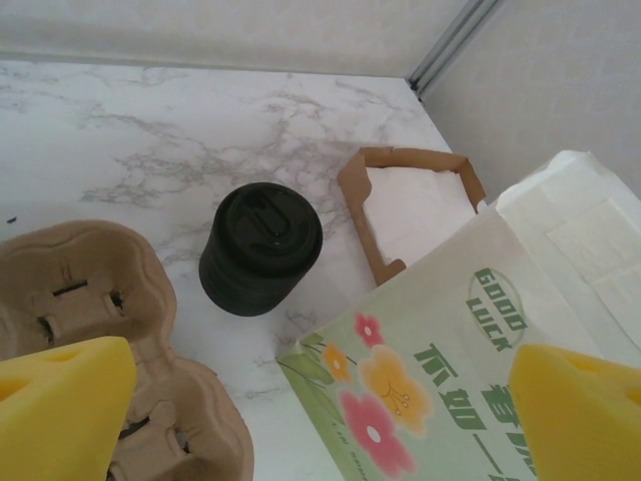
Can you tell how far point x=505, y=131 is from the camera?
66.3 cm
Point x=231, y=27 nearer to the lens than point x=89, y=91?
no
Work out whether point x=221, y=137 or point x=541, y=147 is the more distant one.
point x=541, y=147
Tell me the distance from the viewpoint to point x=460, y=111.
72.1 cm
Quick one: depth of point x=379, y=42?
63.3 cm
